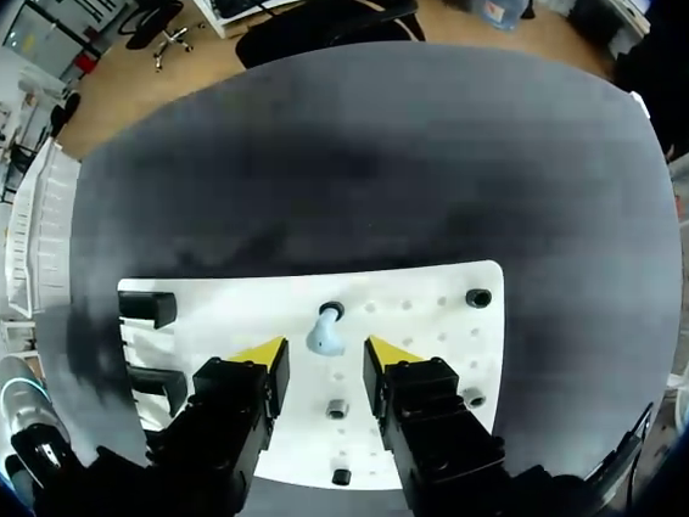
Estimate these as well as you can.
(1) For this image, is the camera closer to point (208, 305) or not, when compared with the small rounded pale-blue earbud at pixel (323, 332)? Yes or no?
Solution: No
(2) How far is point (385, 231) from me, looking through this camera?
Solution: 14.7 cm
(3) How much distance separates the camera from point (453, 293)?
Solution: 13.3 cm
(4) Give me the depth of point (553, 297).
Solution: 12.8 cm
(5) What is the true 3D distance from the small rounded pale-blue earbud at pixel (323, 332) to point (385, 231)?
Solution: 6.9 cm
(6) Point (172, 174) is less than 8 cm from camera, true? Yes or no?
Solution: No
